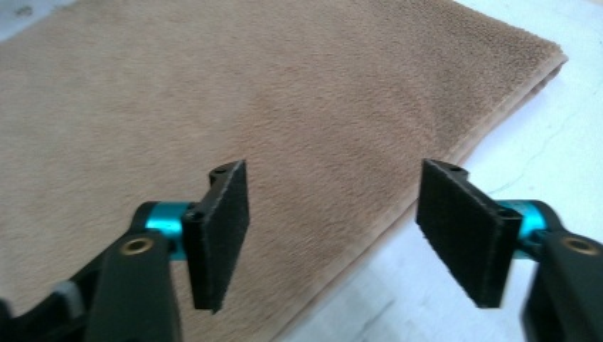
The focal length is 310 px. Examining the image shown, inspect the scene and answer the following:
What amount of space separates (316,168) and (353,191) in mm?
26

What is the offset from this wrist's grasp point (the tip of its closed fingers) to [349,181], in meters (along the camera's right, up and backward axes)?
(0.019, 0.000, -0.065)

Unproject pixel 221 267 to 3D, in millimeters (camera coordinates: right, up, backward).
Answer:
(-20, -24, -76)

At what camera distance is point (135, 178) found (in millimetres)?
194

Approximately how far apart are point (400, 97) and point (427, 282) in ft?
0.374

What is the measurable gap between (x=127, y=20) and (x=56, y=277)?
0.230 metres

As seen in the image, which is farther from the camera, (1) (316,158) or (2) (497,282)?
(1) (316,158)

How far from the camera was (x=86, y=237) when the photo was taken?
17.7cm

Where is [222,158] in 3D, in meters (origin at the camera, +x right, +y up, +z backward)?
(-0.049, 0.007, -0.194)

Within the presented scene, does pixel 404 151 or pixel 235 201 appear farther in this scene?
pixel 404 151

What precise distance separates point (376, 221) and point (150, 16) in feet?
0.899

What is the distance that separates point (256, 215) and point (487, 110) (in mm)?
150

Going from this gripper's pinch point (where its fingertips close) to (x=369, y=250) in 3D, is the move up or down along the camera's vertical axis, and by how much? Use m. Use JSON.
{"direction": "down", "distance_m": 0.034}

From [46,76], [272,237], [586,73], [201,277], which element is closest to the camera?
[201,277]

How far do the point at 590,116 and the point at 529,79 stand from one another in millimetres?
40

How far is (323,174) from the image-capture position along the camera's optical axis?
18.2cm

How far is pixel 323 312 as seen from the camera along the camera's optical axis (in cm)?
14.6

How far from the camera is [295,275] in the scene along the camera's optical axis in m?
0.155

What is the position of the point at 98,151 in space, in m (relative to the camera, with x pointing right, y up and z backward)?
(-0.137, 0.013, -0.209)

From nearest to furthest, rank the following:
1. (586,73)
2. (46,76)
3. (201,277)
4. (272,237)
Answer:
(201,277), (272,237), (586,73), (46,76)

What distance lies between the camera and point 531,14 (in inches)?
9.11

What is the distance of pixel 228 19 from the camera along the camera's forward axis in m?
0.268

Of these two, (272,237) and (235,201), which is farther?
(272,237)

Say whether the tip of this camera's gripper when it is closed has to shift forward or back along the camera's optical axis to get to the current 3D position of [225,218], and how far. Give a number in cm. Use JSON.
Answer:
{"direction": "back", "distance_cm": 3.2}

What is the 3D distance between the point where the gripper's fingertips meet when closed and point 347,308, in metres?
0.069

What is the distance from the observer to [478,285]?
7.2 cm

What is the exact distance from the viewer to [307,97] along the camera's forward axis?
212 mm
